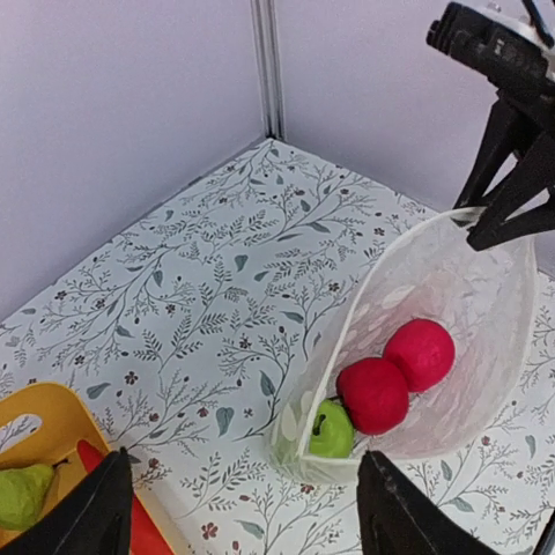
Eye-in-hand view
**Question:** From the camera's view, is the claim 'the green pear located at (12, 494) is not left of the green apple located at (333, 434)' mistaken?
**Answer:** Yes

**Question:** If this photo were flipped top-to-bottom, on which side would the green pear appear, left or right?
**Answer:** Left

